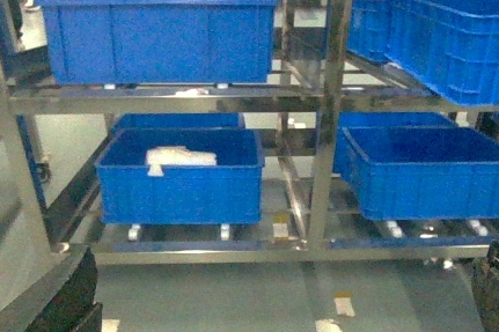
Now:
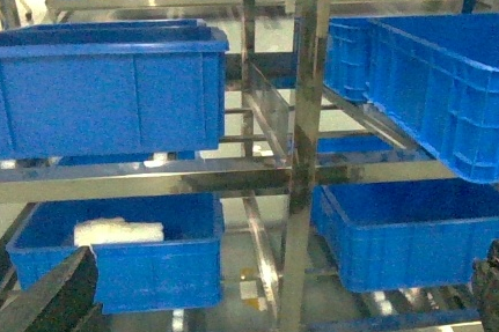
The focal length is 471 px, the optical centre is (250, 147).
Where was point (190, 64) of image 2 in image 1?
[249, 14]
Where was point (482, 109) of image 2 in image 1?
[467, 47]
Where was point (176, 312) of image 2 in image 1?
[223, 227]
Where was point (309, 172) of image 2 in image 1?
[336, 102]
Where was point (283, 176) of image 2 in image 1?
[314, 102]
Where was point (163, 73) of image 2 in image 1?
[229, 20]
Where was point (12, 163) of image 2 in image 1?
[112, 86]
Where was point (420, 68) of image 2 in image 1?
[427, 24]
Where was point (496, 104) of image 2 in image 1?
[477, 43]
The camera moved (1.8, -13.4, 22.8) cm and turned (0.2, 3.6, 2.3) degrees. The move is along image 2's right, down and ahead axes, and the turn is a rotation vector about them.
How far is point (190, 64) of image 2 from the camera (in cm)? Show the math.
In image 1: (249, 14)
Lens distortion: small
Without the rotation = (249, 14) rotated by (-0.2, -3.6, -2.3) degrees = (214, 16)
Shift in y = 16 - 64 = -48 px
Pixels from centre = 16 - 147 = -131 px
Depth = (focal length * move down - pixels from centre * move ahead) / shift = (471 * (-13.4) - (-131) * 22.8) / (-48) = (-6311.4 - (-2986.8)) / (-48) = -3324.6 / (-48) = 69.3 cm
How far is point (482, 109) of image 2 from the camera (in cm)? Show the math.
In image 1: (467, 47)
Lens distortion: small
Without the rotation = (467, 47) rotated by (-0.2, -3.6, -2.3) degrees = (428, 43)
Shift in y = 43 - 109 = -66 px
Pixels from centre = 43 - 147 = -104 px
Depth = (focal length * move down - pixels from centre * move ahead) / shift = (471 * (-13.4) - (-104) * 22.8) / (-66) = (-6311.4 - (-2371.2)) / (-66) = -3940.2 / (-66) = 59.7 cm
